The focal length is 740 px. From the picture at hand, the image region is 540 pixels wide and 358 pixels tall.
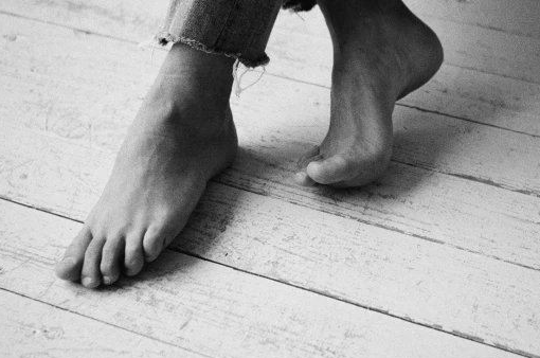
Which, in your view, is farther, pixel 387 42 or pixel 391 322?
pixel 387 42

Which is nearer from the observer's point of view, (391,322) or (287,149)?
(391,322)

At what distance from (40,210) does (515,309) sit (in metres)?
0.59

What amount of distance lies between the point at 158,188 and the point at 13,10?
61cm

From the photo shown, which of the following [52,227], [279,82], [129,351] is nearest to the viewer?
[129,351]

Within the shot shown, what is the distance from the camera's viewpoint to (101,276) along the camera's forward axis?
855 millimetres

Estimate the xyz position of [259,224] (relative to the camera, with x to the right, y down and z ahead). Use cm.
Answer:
(-1, 6, 93)

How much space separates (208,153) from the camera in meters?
0.95

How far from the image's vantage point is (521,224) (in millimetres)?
918

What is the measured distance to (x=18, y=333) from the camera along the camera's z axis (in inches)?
32.0

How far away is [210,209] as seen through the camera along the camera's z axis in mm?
955

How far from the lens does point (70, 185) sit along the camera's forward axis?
99cm

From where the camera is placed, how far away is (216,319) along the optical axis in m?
0.82

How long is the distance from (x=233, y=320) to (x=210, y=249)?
0.11 metres

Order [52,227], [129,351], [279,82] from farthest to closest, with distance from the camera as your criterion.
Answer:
[279,82]
[52,227]
[129,351]

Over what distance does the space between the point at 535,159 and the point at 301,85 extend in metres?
0.38

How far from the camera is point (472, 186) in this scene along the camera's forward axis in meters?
0.97

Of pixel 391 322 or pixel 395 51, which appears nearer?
pixel 391 322

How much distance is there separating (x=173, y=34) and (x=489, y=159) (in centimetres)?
47

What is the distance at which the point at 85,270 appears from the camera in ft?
2.79

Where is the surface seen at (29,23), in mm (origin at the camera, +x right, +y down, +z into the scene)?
(-417, -269, 1283)

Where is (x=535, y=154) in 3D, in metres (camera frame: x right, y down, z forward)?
(0.37, -0.03, 1.02)

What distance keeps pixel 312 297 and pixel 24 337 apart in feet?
1.03
